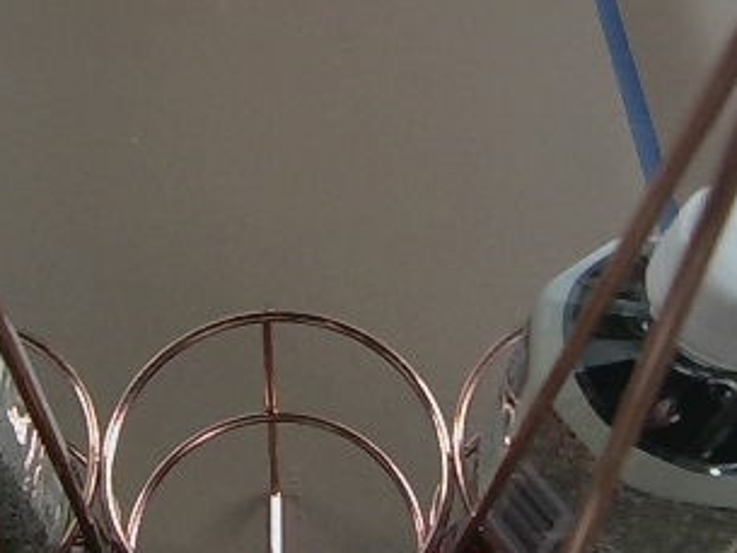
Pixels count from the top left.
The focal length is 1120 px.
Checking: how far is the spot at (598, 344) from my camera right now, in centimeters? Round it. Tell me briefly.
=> The distance between the lens and the spot at (598, 344) is 24 centimeters.
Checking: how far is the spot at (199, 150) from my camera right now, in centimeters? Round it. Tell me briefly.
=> The distance between the lens and the spot at (199, 150) is 50 centimeters.
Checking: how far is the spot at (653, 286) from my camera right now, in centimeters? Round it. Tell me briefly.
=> The distance between the lens and the spot at (653, 286) is 22 centimeters.
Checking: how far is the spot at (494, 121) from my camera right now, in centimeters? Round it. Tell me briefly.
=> The distance between the lens and the spot at (494, 121) is 52 centimeters.
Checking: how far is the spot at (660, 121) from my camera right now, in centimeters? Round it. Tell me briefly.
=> The distance between the lens and the spot at (660, 121) is 52 centimeters.
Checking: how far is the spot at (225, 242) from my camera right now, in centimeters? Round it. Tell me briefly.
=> The distance between the lens and the spot at (225, 242) is 47 centimeters.
